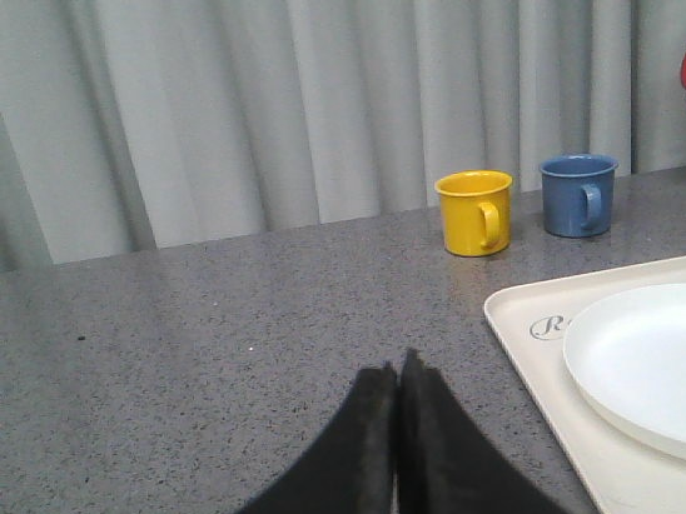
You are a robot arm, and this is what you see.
### Quick check: width of the blue mug in cm? Round it.
7 cm

### Tell me how far into the scene the tray at pixel (674,507) sits, measured from the camera. Answer in cm. Round it.
31 cm

### Please report the distance between the lens and the blue mug. Answer in cm. Round it.
61 cm

